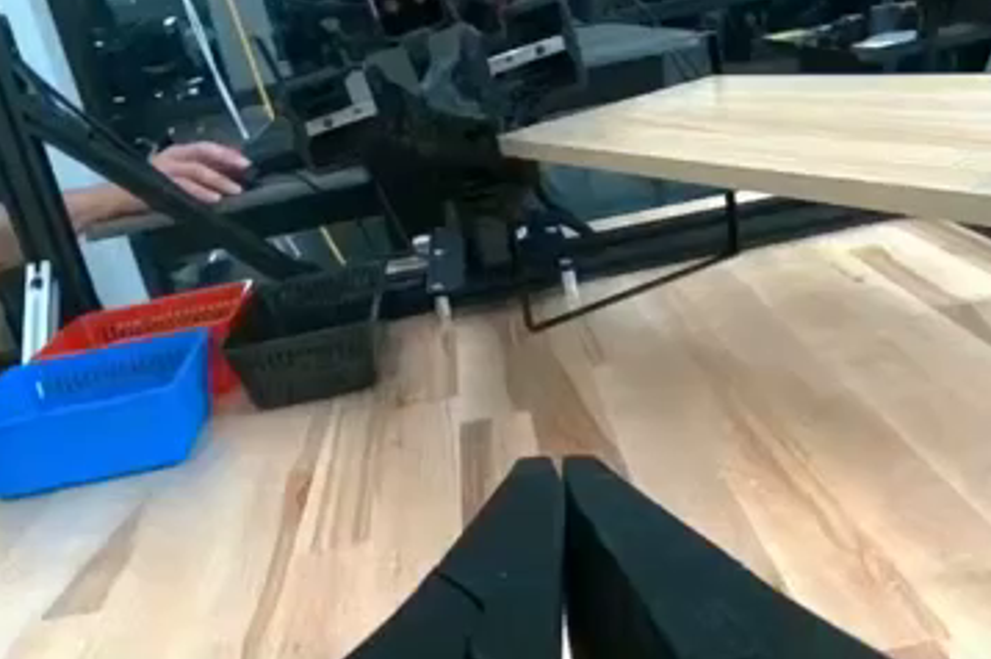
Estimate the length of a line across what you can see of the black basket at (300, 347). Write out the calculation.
Actual size ~ 10.7 cm
Edge pixels: (225, 354), (377, 325)
Apparent size = sqrt((377 - 225)**2 + (354 - 325)**2) = 155 px
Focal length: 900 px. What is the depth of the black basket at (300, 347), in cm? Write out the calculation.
Distance = focal length * actual size / apparent size = 900 * 10.7 / 155 = 62.1 cm
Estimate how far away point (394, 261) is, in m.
0.880
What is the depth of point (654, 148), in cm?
48.2
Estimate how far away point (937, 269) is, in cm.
63.3
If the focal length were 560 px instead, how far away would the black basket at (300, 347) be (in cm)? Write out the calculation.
Distance = focal length * actual size / apparent size = 560 * 10.7 / 155 = 38.7 cm
